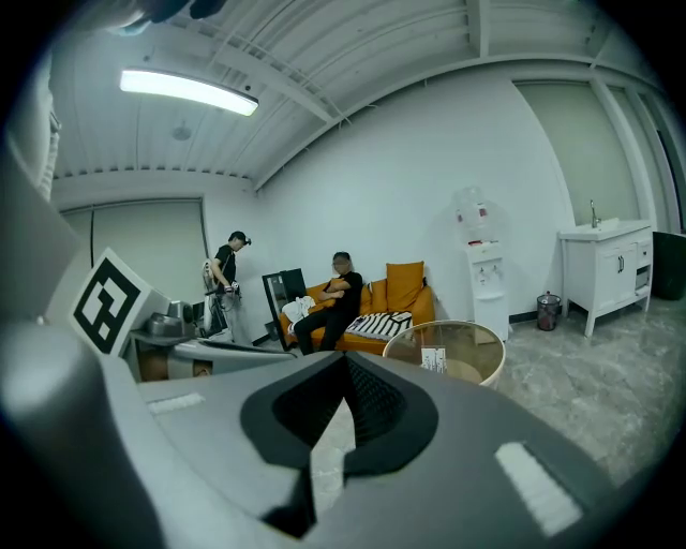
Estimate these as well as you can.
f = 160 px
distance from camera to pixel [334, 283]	5.5 feet
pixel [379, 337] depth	3.8 feet
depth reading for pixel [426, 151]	4.1 feet
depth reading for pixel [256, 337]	7.6 feet
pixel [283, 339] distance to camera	6.0 feet
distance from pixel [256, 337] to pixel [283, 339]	2.7 feet
